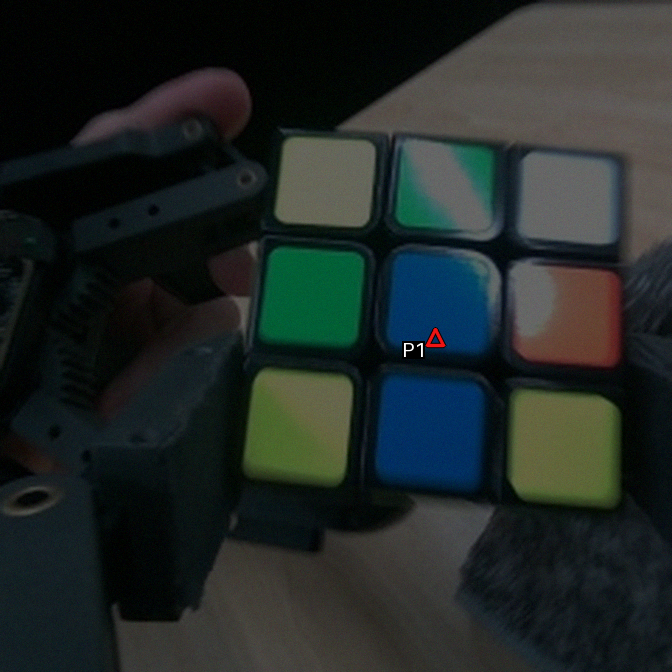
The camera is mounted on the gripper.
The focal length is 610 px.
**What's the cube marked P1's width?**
0.016 meters

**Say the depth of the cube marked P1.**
0.086 meters

